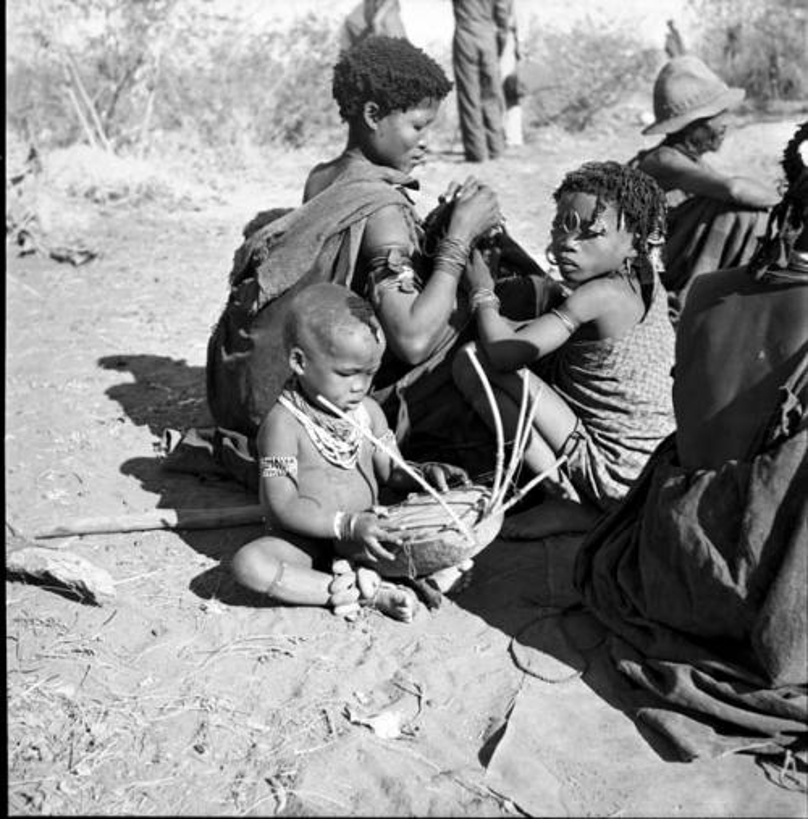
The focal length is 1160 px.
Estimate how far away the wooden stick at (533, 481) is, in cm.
338.7
